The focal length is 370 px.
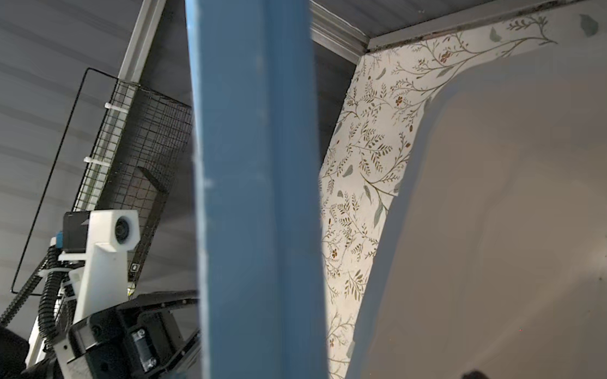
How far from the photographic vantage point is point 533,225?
0.236 m

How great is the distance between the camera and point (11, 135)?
1.956 feet

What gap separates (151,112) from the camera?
649mm

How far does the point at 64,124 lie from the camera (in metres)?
0.616

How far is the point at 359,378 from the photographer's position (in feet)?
0.675

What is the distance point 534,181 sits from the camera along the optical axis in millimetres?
230

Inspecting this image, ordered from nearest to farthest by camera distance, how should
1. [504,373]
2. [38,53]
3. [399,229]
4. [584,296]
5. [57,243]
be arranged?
[399,229] → [504,373] → [584,296] → [57,243] → [38,53]

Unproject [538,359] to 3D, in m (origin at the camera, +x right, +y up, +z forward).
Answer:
(0.172, -0.116, 0.259)

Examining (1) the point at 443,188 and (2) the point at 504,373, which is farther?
(2) the point at 504,373

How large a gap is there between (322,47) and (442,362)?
64.9 cm

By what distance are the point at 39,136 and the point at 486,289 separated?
0.670 m

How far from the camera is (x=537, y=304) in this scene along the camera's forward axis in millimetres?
245

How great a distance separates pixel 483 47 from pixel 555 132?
268mm

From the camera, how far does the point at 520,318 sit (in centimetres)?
23.9

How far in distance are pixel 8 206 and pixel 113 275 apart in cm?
43.9

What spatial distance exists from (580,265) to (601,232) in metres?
0.029

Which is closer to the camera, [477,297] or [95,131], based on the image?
[477,297]

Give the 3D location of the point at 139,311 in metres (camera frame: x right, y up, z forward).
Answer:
(-0.119, -0.084, 0.278)

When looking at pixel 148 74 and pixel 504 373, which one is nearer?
pixel 504 373

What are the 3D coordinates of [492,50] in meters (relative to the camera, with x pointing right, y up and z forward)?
(0.219, 0.151, 0.410)

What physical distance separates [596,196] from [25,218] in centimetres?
75.6

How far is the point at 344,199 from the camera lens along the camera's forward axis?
617 millimetres

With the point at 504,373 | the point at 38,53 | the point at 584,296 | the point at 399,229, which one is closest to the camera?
the point at 399,229
